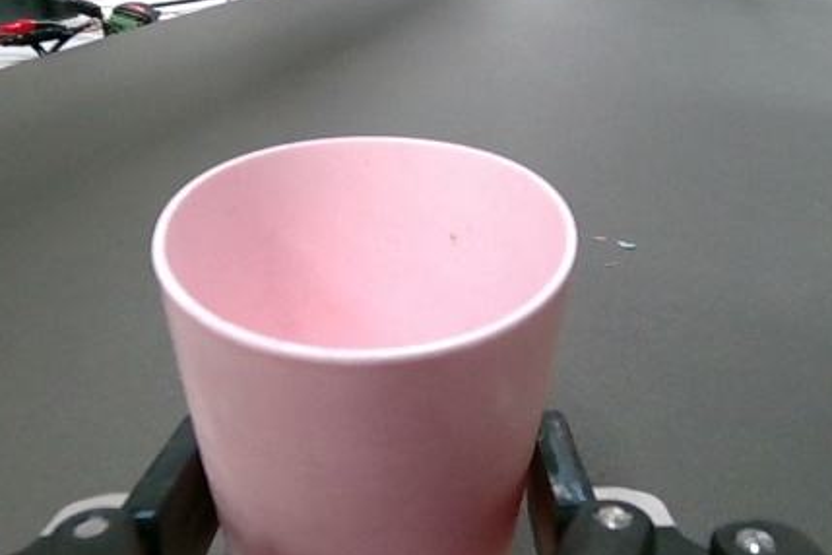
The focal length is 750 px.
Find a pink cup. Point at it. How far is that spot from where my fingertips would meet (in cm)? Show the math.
Where the fingertips would meet: at (378, 482), depth: about 16.4 cm
Pink cup: at (365, 288), depth: about 15.3 cm
Ahead = object depth - fingertip depth = 15.3 - 16.4 = -1.1 cm
Right of the fingertips: about -0.2 cm
Down from the fingertips: about -4.4 cm
Total distance = sqrt(ahead^2 + right^2 + down^2) = sqrt((-1.1)^2 + (-0.2)^2 + (-4.4)^2) = 4.5 cm
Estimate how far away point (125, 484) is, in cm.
17.7
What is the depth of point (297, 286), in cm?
14.7
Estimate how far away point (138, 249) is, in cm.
28.6
